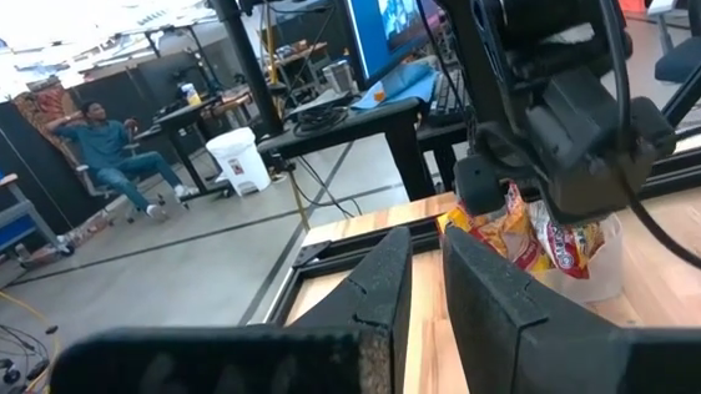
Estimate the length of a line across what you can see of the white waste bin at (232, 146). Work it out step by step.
Physical size ≈ 60.1 cm
Edges: (227, 132), (249, 191)
Apparent size = √((249 - 227)² + (191 - 132)²) = 63 px
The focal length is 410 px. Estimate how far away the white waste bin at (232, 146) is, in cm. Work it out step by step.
Depth = focal length · physical size / apparent size = 410 · 60.1 / 63 = 391.1 cm
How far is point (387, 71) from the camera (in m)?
0.918
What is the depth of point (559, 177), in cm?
24.3
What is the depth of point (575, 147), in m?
0.231
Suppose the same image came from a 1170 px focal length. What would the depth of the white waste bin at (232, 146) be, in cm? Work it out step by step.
Depth = focal length · physical size / apparent size = 1170 · 60.1 / 63 = 1116.1 cm
